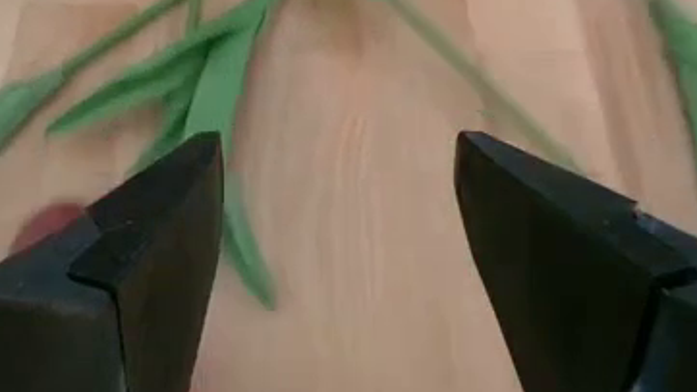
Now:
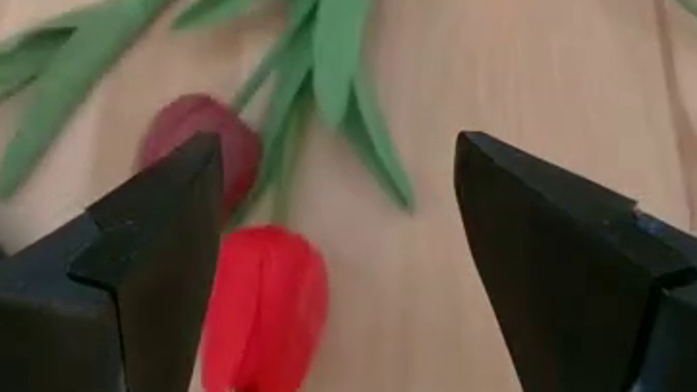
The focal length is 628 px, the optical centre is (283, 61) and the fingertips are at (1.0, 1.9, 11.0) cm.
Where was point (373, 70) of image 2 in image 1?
[239, 171]
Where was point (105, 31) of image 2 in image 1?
out of view
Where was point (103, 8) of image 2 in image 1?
out of view
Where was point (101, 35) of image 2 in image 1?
out of view
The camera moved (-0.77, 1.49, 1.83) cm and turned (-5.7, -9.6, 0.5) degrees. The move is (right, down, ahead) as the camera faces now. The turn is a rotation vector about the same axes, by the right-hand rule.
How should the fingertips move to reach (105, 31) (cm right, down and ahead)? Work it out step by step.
Same point in image 1: out of view, so can't triangulate
Estimated depth ≈ 22.6 cm
Right of the camera = (x - centre x) × depth / focal length = (105 - 283) × 22.6 / 628 = -6.4 cm
Down from the camera = (y - centre y) × depth / focal length = (31 - 61) × 22.6 / 628 = -1.1 cm
Offset = (right, down, depth) - fingertips = (-6.4, -1.1, 22.6) - (1.0, 1.9, 11.0) = (-7.4, -3.0, 11.6) cm
Between the fingers? no
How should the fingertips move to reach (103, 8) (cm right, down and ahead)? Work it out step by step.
Same point in image 1: out of view, so can't triangulate
Estimated depth ≈ 23.0 cm
Right of the camera = (x - centre x) × depth / focal length = (103 - 283) × 23.0 / 628 = -6.6 cm
Down from the camera = (y - centre y) × depth / focal length = (8 - 61) × 23.0 / 628 = -1.9 cm
Offset = (right, down, depth) - fingertips = (-6.6, -1.9, 23.0) - (1.0, 1.9, 11.0) = (-7.6, -3.8, 12.0) cm
Between the fingers? no
